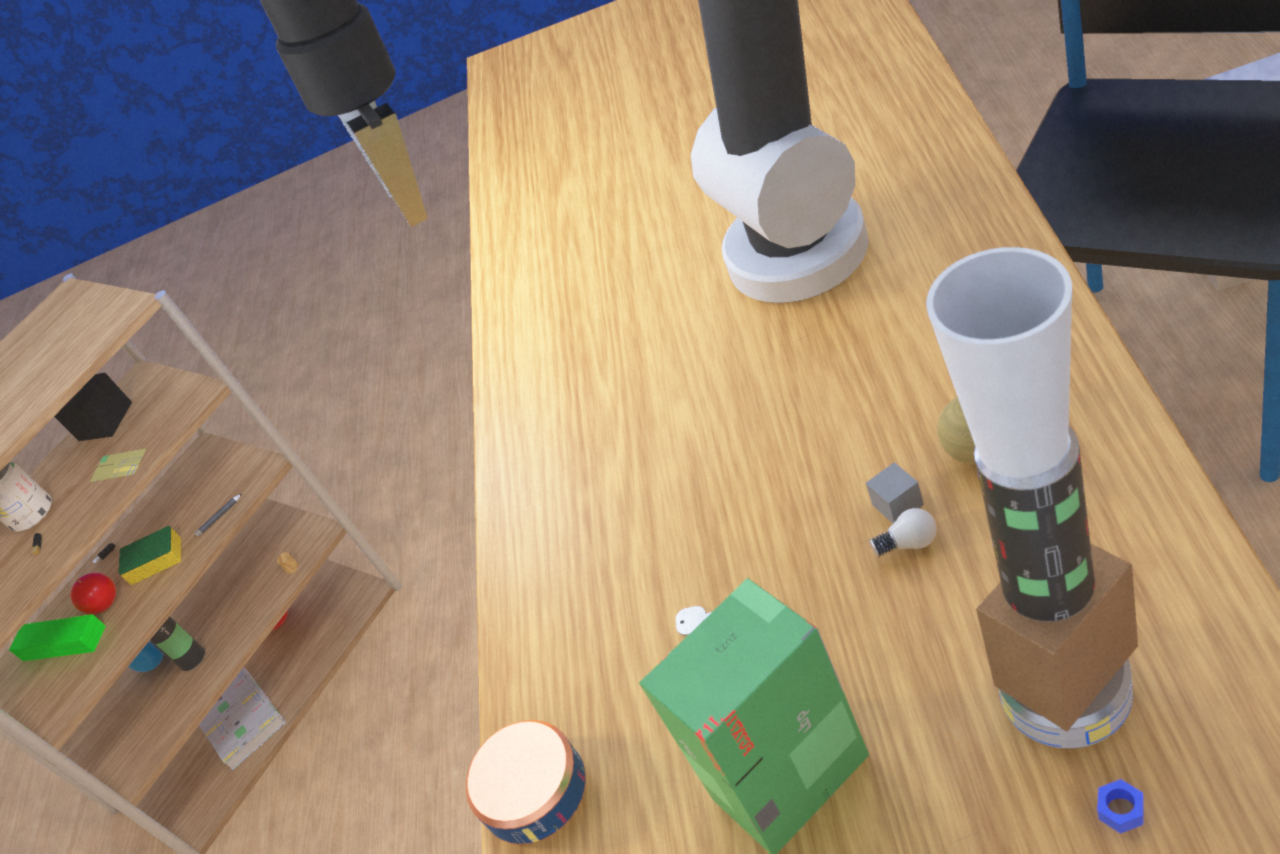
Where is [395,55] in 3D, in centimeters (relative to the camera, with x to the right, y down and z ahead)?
(-73.3, -111.4, 360.2)

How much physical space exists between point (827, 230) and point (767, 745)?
0.56m

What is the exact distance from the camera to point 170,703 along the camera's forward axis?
2076 mm

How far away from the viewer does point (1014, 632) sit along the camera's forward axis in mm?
714

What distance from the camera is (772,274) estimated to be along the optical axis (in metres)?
1.15

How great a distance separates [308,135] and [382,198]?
0.46m

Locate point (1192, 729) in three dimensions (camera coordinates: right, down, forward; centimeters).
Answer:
(35.4, 19.4, 76.9)

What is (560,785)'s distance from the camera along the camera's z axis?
855 millimetres

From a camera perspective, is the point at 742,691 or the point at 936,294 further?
the point at 742,691

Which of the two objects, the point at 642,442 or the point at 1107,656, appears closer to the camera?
the point at 1107,656

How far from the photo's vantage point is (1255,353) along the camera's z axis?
2.08 metres

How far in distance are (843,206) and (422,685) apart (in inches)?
54.86

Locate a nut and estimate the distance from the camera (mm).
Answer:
(1123,793), 749 mm

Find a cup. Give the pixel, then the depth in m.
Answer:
[1013,370], 0.553 m

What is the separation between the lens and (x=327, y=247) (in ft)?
11.02

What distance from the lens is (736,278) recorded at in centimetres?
118.7

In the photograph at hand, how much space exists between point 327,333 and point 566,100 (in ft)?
5.42

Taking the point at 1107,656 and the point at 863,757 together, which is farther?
the point at 863,757

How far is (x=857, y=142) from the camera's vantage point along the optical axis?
4.300 ft
